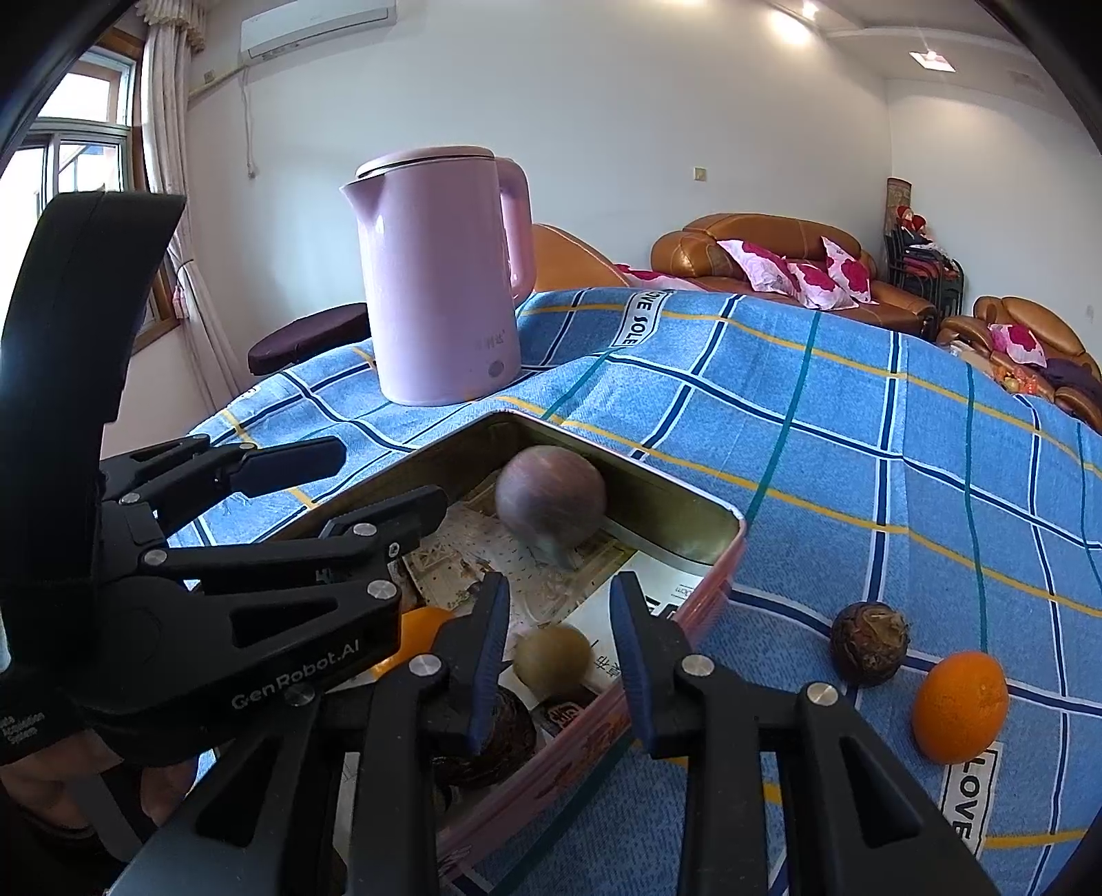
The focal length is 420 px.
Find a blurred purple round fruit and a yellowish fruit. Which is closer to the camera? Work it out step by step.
Blurred purple round fruit: at (552, 500), depth ≈ 16.6 cm
Yellowish fruit: at (555, 662), depth ≈ 13.9 cm
Comparison: 13.9 < 16.6
Closer to the camera: yellowish fruit
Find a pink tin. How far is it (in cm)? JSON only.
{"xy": [731, 545], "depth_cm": 13.5}
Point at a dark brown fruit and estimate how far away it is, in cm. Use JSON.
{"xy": [868, 645], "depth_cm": 11.9}
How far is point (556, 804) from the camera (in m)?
0.109
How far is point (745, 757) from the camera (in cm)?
4.8
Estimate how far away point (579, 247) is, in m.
1.061
